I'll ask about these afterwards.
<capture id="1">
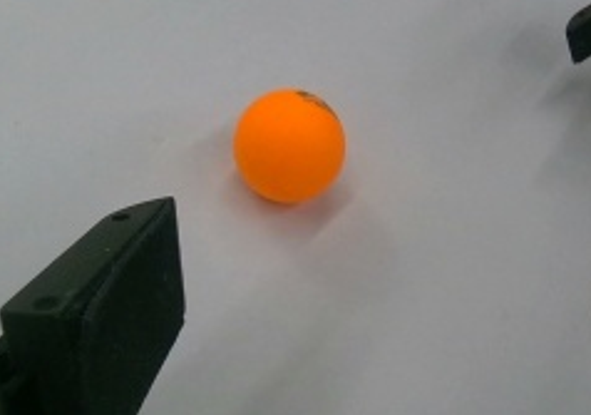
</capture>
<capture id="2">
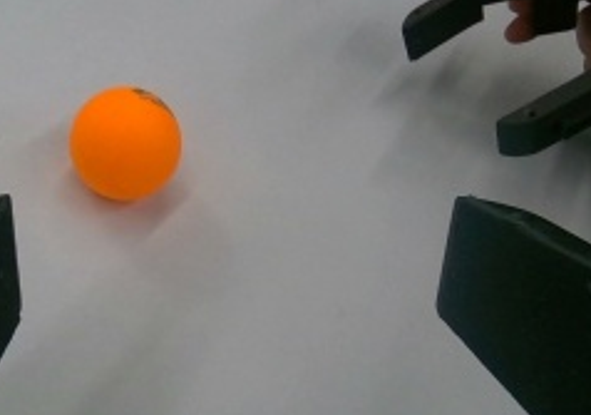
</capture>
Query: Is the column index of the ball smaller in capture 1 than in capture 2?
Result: no
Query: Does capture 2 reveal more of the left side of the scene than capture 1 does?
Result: no
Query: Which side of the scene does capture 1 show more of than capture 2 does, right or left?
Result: left
